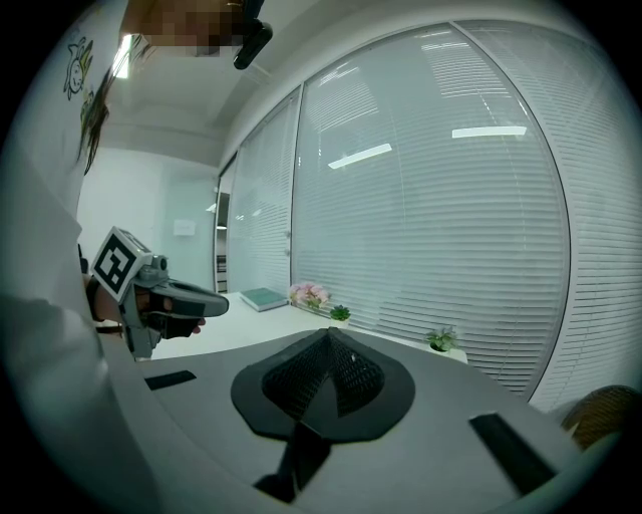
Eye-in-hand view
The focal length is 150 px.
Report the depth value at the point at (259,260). Looks like 101.4 cm.
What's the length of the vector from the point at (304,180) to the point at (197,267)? About 198.3 cm apart.
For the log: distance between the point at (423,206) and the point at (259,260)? Looks like 99.8 cm.
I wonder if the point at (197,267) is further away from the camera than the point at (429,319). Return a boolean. true
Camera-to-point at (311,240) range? That's 69.6 cm.
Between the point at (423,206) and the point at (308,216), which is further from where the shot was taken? The point at (308,216) is the farther one.
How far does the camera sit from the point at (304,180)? 73.6 cm, roughly.
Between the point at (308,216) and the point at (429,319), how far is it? I get 64.0 cm.
